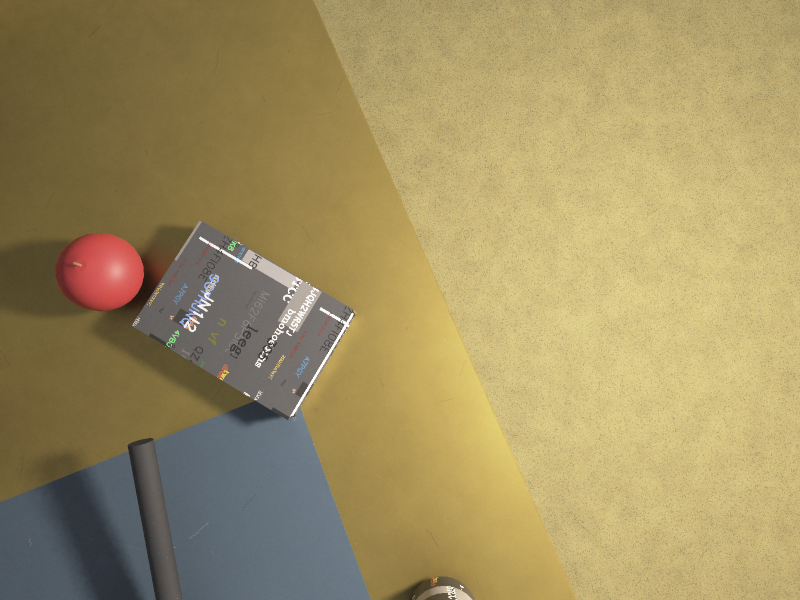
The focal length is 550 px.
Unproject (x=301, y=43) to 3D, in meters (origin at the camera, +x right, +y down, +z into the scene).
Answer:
(-0.112, -0.290, 0.628)

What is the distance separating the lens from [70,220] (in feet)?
1.972

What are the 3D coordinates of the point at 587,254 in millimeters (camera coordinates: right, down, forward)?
(479, -116, 1419)

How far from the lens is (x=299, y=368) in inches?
21.48

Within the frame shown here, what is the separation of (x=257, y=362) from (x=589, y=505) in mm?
1082

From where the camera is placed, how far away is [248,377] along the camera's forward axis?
54.4 centimetres

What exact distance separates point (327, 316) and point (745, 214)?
1.327 m

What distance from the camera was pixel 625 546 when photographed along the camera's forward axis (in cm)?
132.5

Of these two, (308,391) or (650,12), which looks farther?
(650,12)

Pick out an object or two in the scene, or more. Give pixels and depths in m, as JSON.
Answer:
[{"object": "book", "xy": [245, 320], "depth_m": 0.552}]

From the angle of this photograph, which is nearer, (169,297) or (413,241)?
(169,297)

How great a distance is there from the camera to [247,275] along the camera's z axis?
558mm

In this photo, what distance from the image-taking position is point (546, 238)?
1.424m

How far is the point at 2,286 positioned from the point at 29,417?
14.3 centimetres

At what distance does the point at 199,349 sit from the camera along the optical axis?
0.548 metres

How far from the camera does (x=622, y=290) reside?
140.6 centimetres

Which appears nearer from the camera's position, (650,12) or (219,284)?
(219,284)

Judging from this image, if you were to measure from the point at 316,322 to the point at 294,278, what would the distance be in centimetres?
5.0
